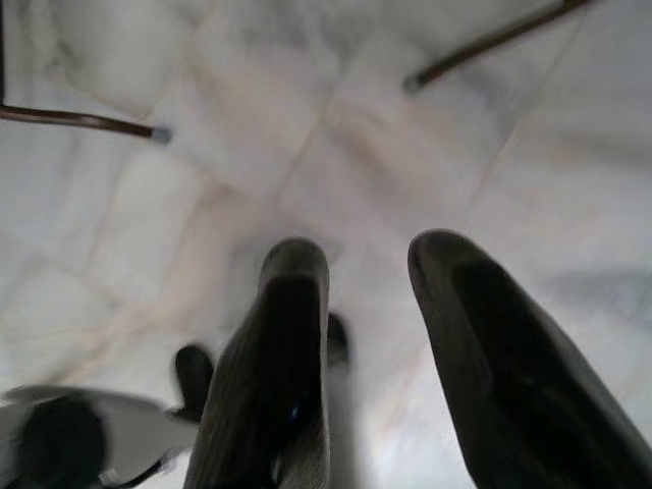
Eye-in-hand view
Of the pair the spot at column 429, row 154 and the spot at column 98, row 38, the one farther out is the spot at column 98, row 38.
The distance separating the spot at column 230, row 141 and the spot at column 424, row 72 is roughly 13.5 in.
From the viewpoint of this photo, the spot at column 424, row 72 is 26.7 in away.
In this photo, of the spot at column 54, row 73 and the spot at column 534, row 253, the more distant one is the spot at column 54, row 73.
From the look of it, the spot at column 230, row 141 is 27.8 in from the camera.
